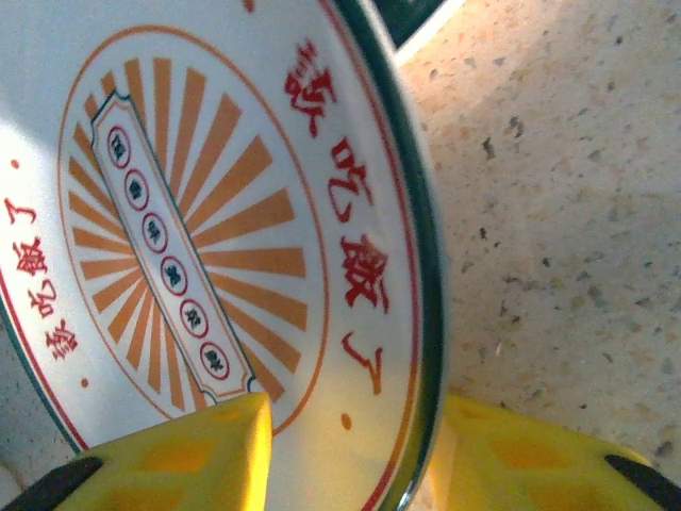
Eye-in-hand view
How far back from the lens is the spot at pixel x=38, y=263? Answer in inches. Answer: 6.0 inches or so.
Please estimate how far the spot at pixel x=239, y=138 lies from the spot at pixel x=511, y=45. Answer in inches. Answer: It's about 2.3 inches.
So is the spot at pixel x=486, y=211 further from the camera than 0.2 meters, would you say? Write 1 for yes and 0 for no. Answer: 0
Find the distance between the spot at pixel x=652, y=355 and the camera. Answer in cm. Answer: 7.3 centimeters or so.
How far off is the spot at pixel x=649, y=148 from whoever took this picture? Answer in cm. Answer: The camera is 7.3 centimeters from the spot at pixel x=649, y=148.
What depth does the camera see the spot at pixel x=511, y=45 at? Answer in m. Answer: 0.085 meters.
